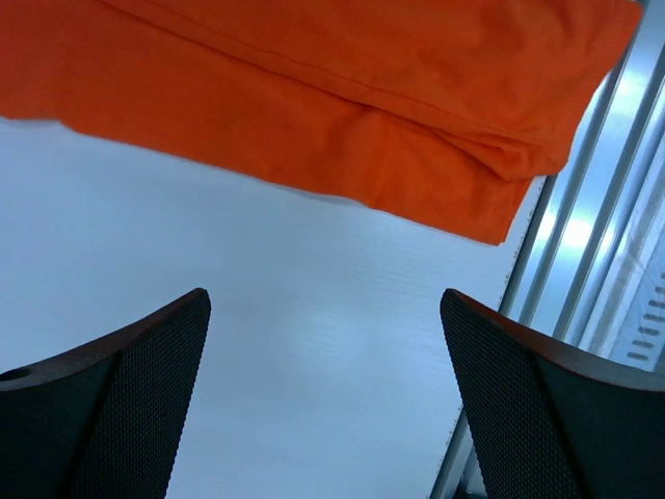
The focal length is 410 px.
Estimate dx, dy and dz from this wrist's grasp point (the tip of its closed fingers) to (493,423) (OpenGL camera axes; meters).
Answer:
(0.046, -0.027, 0.042)

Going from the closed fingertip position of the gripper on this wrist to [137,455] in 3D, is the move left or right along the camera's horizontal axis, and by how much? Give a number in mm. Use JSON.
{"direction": "left", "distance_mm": 43}

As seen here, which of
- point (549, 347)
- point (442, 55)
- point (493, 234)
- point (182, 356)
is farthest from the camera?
point (493, 234)

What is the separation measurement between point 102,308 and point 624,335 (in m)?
0.395

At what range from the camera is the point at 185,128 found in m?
0.269

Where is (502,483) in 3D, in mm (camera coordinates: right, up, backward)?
(43, -59, -102)

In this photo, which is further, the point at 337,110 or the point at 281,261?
the point at 281,261

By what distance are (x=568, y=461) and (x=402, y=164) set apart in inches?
8.82

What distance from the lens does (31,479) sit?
0.065m

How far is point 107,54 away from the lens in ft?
0.843

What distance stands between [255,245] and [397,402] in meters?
0.164

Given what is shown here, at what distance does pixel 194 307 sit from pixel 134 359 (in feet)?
0.136

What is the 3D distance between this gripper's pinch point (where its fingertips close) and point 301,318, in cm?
15.8

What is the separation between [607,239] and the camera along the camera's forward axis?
0.296m

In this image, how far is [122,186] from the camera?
0.281 meters

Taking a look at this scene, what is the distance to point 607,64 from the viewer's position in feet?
0.853

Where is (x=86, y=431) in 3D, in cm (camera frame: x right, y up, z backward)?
(-4.6, -3.4, -7.6)

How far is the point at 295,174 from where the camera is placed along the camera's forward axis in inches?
10.83

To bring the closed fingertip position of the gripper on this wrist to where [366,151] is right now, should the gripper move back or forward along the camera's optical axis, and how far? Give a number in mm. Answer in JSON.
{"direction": "forward", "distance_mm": 122}

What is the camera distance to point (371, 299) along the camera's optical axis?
0.301 meters

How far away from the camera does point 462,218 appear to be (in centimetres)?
28.4

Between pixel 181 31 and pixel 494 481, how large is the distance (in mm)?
286

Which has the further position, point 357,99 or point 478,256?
point 478,256

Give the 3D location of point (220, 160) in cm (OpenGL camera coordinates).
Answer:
(-7.6, 6.1, -27.4)

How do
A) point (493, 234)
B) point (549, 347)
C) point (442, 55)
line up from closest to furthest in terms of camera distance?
point (549, 347)
point (442, 55)
point (493, 234)

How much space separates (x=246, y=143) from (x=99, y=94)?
0.326 ft

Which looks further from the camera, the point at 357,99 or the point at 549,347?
the point at 357,99
